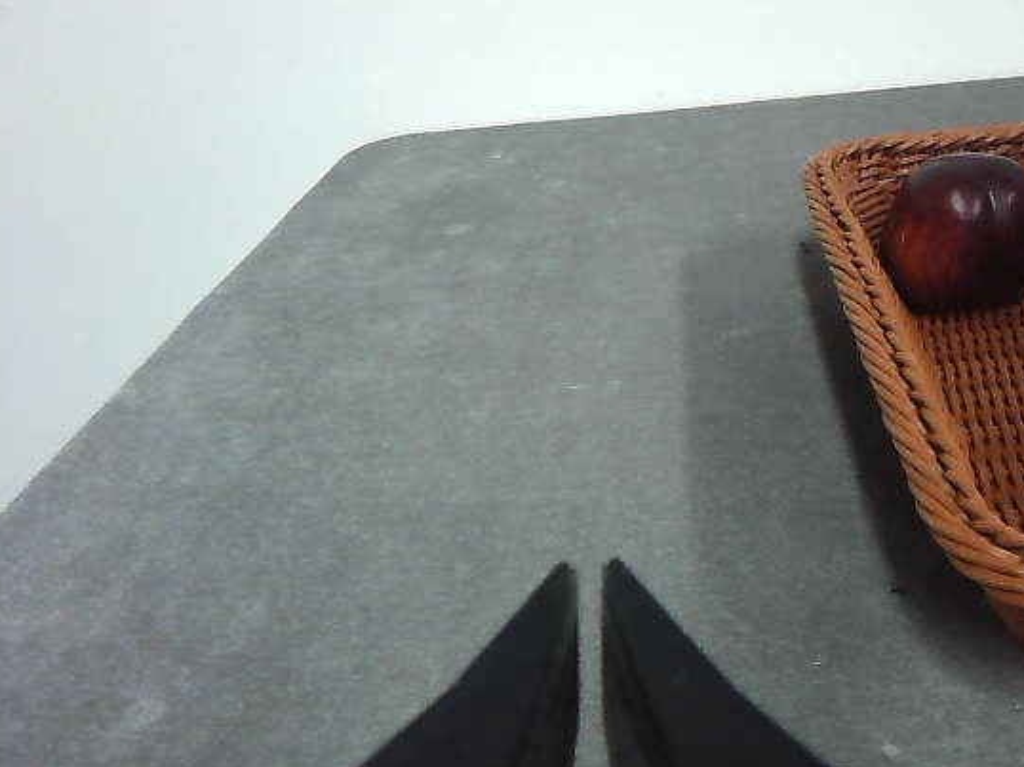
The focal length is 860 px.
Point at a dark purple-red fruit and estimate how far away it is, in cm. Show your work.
Position in the image: (964, 240)
Edge pixels: (953, 155), (967, 307)
Span in the image = sqrt((967 - 953)^2 + (307 - 155)^2) = 153 px
True span: about 6.2 cm
Distance = focal length * true span / span in the image = 860 * 6.2 / 153 = 34.8 cm
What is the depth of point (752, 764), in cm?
7.4
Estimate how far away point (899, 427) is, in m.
0.24
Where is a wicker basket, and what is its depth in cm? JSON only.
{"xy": [1009, 417], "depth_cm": 31.2}
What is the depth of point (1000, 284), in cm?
35.5
